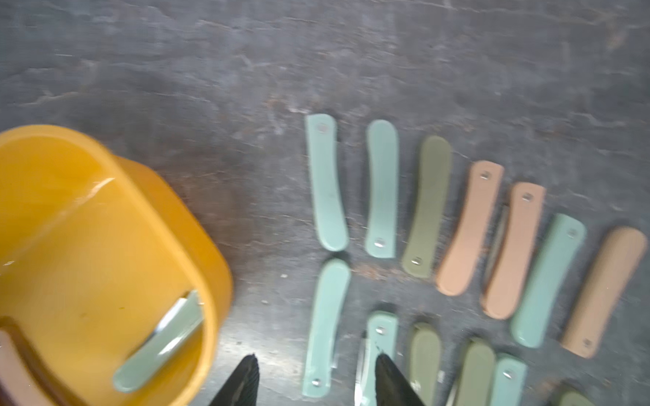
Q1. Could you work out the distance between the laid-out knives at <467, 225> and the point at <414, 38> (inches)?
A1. Just about 5.8 inches.

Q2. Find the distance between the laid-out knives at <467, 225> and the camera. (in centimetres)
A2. Maybe 19.3 centimetres.

